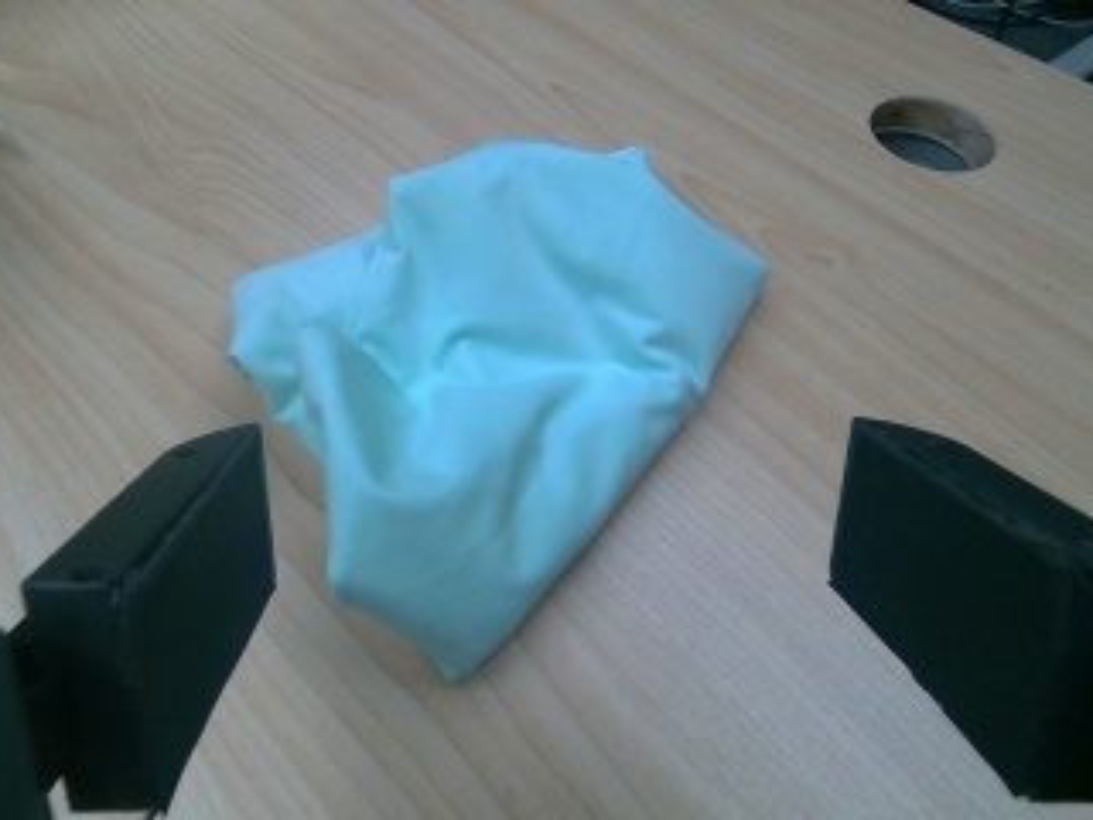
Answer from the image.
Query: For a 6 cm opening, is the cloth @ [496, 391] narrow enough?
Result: No.
